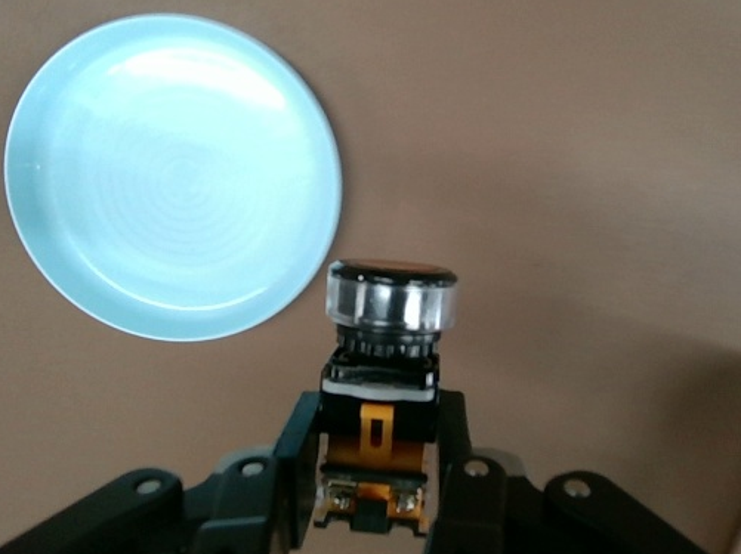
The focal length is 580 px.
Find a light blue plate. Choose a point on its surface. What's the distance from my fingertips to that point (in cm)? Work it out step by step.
Where the fingertips would meet: at (378, 444), depth ≈ 16.4 cm
Light blue plate: at (175, 166), depth ≈ 33.3 cm
Ahead = object depth - fingertip depth = 33.3 - 16.4 = 16.9 cm
Right of the fingertips ≈ -12.9 cm
Down from the fingertips ≈ -9.8 cm
Straight-line distance = √(ahead² + right² + down²) = √(16.9² + (-12.9)² + (-9.8)²) = 23.4 cm
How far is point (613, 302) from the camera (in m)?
0.37
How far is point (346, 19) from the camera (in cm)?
33.0
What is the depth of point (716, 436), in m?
0.40
